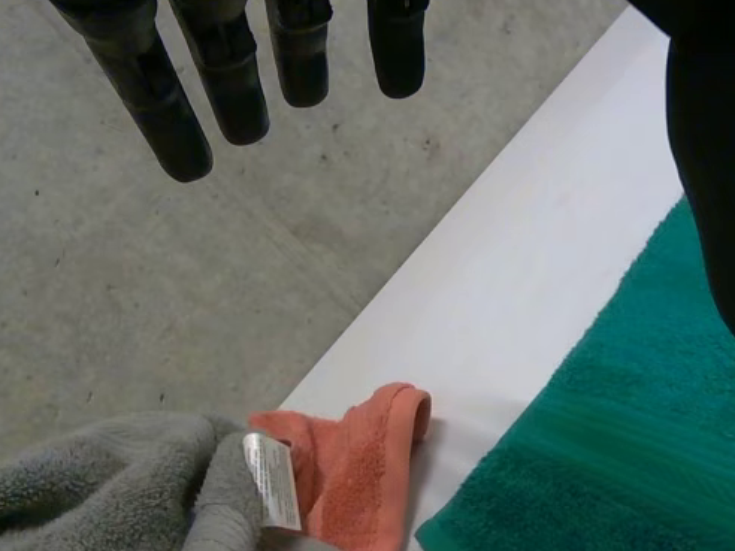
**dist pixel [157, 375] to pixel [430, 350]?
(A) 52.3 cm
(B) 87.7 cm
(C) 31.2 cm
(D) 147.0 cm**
C

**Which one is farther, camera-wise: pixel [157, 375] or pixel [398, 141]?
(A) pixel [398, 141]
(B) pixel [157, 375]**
A

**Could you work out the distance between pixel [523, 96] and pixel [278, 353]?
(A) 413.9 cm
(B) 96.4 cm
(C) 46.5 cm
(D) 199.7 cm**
C

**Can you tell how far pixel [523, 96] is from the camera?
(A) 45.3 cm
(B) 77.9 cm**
B

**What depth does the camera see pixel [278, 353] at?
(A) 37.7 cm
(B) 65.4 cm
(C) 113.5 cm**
B

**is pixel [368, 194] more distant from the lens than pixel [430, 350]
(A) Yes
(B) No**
A

